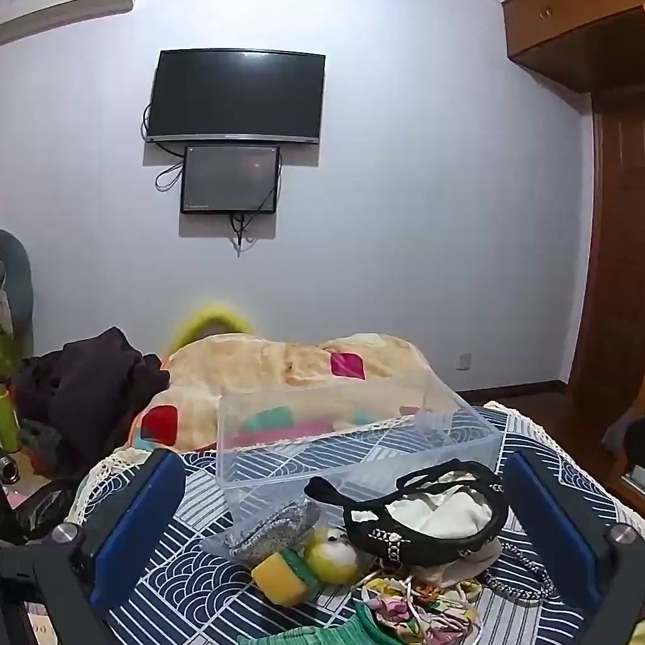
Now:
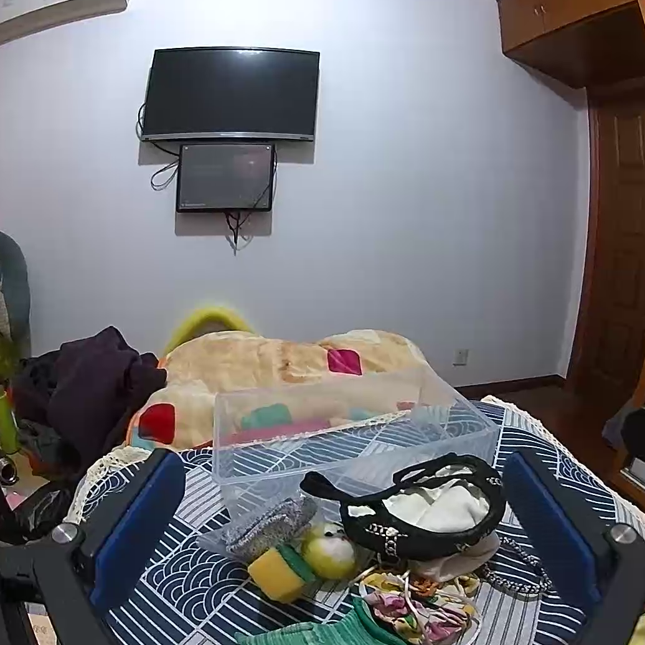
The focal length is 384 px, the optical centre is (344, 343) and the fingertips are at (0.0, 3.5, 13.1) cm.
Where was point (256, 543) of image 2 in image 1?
[260, 547]
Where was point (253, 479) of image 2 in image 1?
[256, 482]
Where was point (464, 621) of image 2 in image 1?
[465, 626]
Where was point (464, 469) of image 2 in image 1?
[467, 476]
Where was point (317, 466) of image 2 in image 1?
[320, 470]
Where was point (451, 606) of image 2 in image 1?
[453, 612]
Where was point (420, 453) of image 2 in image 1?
[423, 459]
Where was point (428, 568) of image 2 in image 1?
[430, 573]
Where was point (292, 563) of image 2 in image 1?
[295, 568]
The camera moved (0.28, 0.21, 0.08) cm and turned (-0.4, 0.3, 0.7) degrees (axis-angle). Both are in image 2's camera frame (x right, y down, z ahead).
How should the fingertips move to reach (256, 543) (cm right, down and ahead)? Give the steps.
In image 1: (260, 547)
Lens distortion: too large to triangulate
Depth ≈ 24.7 cm
Right of the camera ≈ -6.4 cm
Down from the camera ≈ 14.6 cm
From the fingertips = (right, down, depth) - fingertips = (-6.4, 14.6, 24.7) - (0.0, 3.5, 13.1) = (-6.4, 11.1, 11.6) cm
Is that point where the fingertips would close? no
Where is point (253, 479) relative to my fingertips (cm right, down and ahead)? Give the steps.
In image 1: (256, 482)
Lens distortion: small
Without the rotation = (256, 482) rotated by (0.4, -0.3, -0.7) degrees = (256, 480)
Shift in x = 256 - 253 = 3 px, too small to triangulate
Depth ≈ 27.8 cm
Right of the camera ≈ -7.1 cm
Down from the camera ≈ 10.5 cm
From the fingertips = (right, down, depth) - fingertips = (-7.1, 10.5, 27.8) - (0.0, 3.5, 13.1) = (-7.1, 7.0, 14.7) cm
Is that point where the fingertips would close? no
